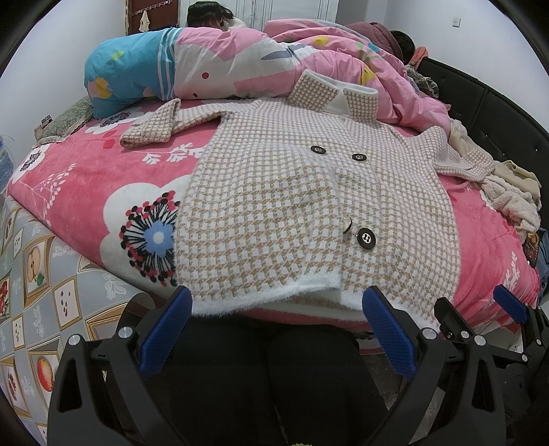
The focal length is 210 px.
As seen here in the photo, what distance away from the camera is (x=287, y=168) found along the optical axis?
27.9 centimetres

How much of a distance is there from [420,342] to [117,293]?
29.5 centimetres

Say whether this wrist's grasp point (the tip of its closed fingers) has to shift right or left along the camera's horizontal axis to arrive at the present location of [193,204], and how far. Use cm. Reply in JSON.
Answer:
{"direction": "left", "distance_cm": 10.1}

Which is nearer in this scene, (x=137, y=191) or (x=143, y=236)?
(x=143, y=236)

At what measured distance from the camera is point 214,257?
0.225 m

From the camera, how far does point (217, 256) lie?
22.5 centimetres

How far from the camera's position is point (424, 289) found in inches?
8.49

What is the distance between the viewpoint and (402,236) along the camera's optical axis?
0.770 ft

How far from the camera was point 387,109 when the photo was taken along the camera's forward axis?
542 mm

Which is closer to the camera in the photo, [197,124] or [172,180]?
[172,180]

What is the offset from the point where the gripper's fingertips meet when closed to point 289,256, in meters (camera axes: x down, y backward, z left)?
(-0.006, -0.097, -0.016)

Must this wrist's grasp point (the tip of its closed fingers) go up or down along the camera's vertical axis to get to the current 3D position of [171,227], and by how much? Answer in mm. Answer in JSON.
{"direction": "up", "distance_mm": 37}

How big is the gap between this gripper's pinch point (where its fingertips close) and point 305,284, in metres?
0.088

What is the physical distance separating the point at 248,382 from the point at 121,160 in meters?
0.450

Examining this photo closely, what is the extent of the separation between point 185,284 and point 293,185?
7.03 inches

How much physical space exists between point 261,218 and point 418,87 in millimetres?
1405

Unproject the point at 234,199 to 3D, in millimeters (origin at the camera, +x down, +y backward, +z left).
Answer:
(-37, -254, 49)

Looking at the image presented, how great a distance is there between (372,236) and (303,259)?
9.0cm

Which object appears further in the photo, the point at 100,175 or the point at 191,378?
the point at 100,175

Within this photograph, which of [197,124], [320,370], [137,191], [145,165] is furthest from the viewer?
[197,124]

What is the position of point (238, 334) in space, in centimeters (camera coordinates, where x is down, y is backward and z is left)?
(15.2, -27.4, 5.3)

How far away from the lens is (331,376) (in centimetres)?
22.9

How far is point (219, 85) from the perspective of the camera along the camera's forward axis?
49.4cm

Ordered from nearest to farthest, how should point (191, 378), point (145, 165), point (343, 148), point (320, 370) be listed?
point (191, 378) < point (320, 370) < point (145, 165) < point (343, 148)

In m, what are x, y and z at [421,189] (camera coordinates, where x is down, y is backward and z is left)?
(-0.073, -0.309, -0.264)

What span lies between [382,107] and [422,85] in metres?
0.803

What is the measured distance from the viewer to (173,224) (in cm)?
24.6
